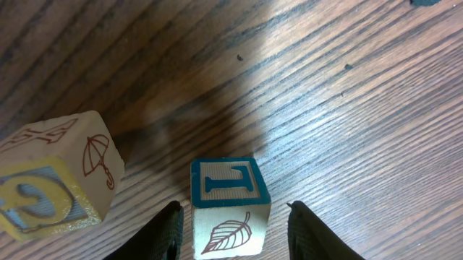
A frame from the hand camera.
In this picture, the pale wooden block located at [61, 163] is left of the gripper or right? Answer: left
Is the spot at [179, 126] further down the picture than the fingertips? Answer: no
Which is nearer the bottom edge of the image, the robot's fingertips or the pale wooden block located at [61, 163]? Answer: the robot's fingertips
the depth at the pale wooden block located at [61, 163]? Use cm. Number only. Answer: 6.6
